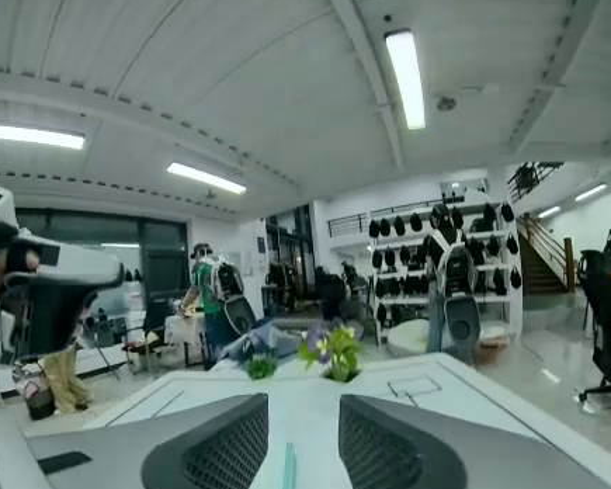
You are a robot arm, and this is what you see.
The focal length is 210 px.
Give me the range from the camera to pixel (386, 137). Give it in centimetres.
284.5
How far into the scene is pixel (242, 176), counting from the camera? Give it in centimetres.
349.0
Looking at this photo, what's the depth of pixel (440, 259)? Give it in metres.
1.644
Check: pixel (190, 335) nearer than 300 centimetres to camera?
Yes
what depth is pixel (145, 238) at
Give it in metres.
3.572
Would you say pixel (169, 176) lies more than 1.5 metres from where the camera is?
Yes
